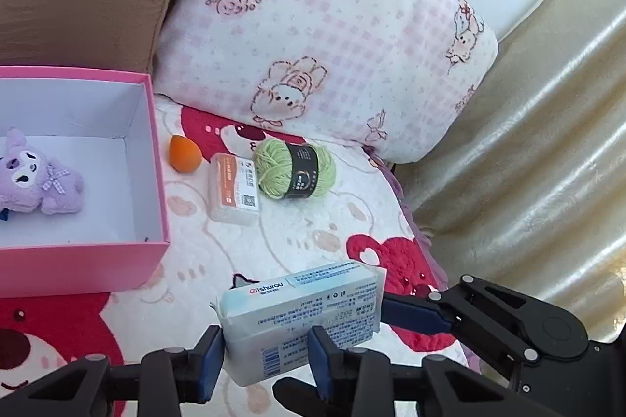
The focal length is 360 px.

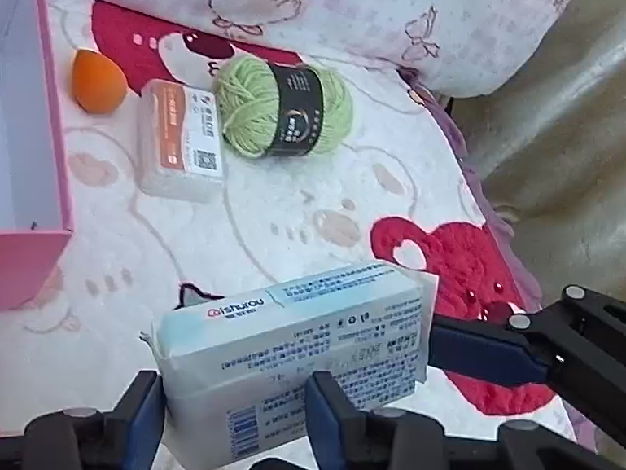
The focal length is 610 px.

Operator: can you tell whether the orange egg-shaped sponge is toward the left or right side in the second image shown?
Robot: Left
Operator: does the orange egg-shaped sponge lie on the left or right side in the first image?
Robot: Left
